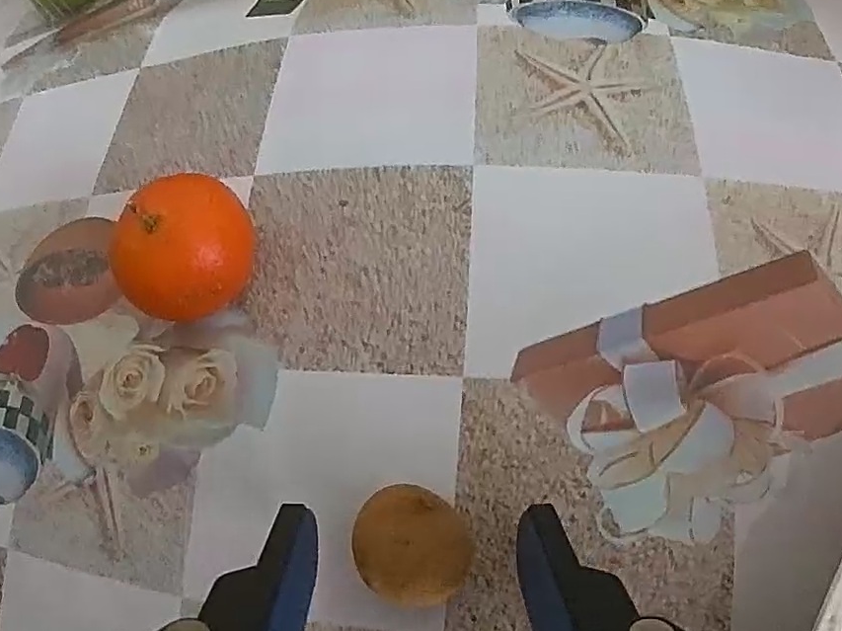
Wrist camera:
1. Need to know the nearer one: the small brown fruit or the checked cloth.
the small brown fruit
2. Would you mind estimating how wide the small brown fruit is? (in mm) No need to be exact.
26 millimetres
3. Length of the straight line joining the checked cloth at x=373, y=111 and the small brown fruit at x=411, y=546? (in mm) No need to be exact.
131 millimetres
